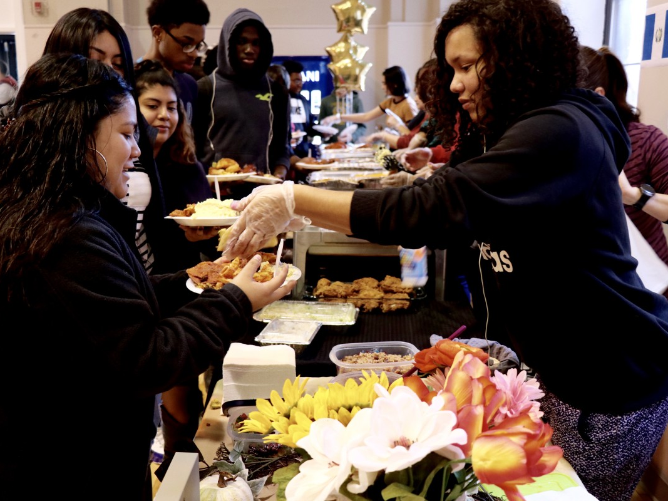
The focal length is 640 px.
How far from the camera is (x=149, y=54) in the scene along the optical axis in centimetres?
313

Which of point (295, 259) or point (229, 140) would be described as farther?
point (229, 140)

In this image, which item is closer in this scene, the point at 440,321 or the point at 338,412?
the point at 338,412

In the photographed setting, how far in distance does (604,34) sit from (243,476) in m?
3.97

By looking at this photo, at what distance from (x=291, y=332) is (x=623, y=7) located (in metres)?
3.27

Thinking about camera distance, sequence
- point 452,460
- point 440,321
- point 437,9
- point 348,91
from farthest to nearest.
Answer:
point 437,9
point 348,91
point 440,321
point 452,460

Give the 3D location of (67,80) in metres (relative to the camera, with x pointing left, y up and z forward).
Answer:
(0.49, 0.31, 1.18)

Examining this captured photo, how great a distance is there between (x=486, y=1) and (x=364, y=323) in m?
1.22

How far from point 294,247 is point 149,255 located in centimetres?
59

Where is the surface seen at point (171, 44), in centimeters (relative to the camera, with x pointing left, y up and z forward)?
(77, 98, 305)

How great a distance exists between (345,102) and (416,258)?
381 cm

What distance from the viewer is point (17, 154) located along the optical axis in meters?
1.12

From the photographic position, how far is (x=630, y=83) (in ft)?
12.4

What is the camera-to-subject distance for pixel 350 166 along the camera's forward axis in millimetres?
5257

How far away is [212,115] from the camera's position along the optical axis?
3.79 m

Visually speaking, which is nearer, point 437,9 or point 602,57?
point 602,57

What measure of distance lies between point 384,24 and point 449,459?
10691mm

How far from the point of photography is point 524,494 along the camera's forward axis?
1203 mm

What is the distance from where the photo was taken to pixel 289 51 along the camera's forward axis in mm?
10614

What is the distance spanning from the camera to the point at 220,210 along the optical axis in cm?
211

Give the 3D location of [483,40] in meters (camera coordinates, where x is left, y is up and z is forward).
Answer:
(-0.32, 0.45, 1.37)

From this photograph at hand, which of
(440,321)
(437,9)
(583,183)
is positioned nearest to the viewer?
(583,183)

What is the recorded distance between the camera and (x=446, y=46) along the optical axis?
4.89 feet
